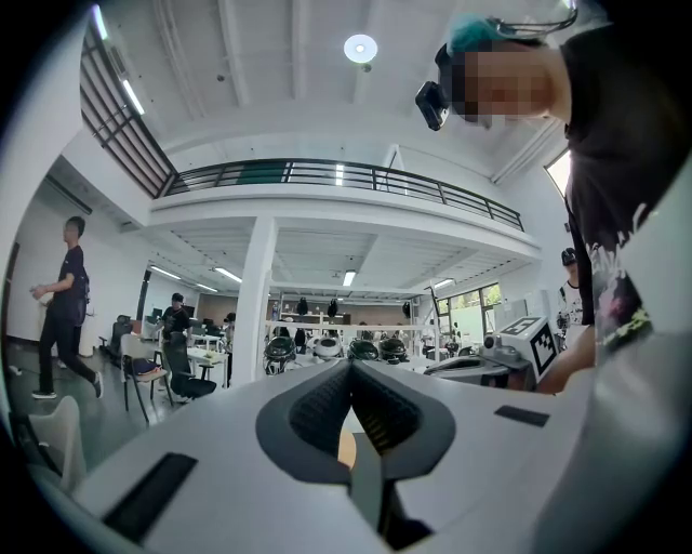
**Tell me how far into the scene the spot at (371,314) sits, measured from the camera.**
About 637.8 cm.

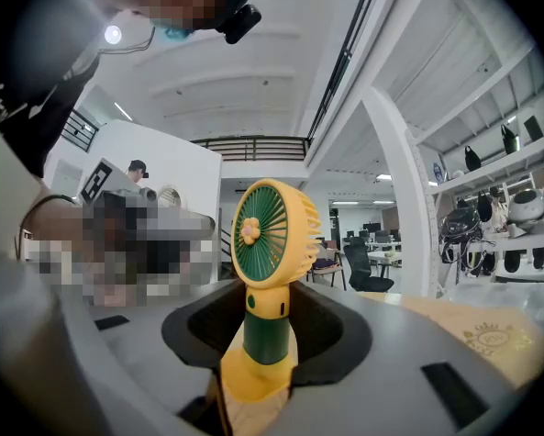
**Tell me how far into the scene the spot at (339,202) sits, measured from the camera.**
About 506.5 cm.

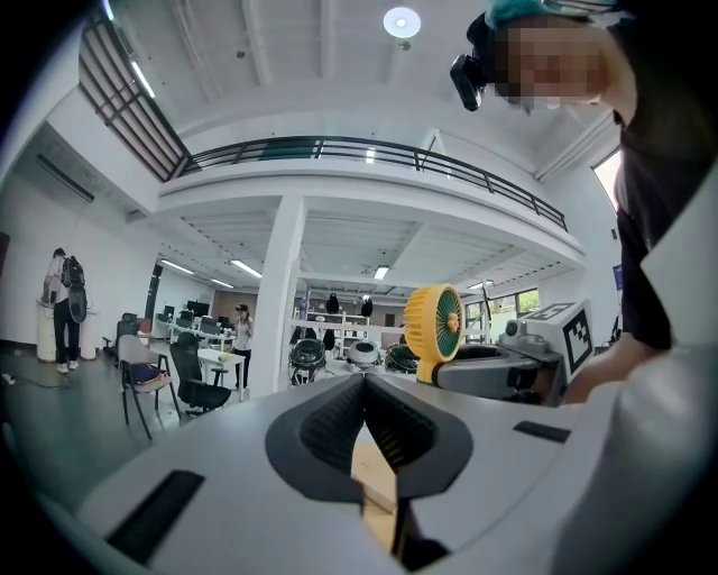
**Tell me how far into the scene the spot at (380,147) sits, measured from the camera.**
About 206.8 cm.

